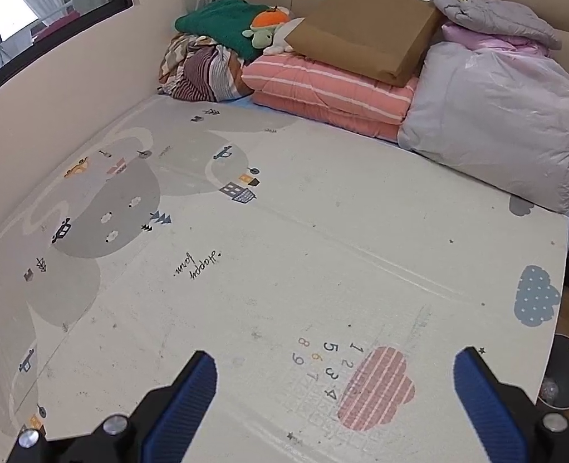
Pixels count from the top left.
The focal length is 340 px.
what depth is the surface at x=422, y=332 at
Use cm. Leave out the unit. 56.5
What's the range from the camera to the surface at x=72, y=418? Use cm. Leave out the unit. 53.6
Guess how far the surface at x=401, y=47 is from the lens. Use cm. Leave out the unit. 77.4
Judging from the image, how far is the surface at x=422, y=332 from the surface at x=401, y=47? Use cm. Leave out the unit. 71.2
What's the z-distance of the surface at x=415, y=454 from the camera? Use cm. Leave out the unit. 42.5
Find out if the surface at x=111, y=338 is farther than 26 centimetres from the camera
Answer yes or no. yes
Compute the depth of the surface at x=130, y=15 in camera coordinates. Use cm. Leave out the unit. 122.4
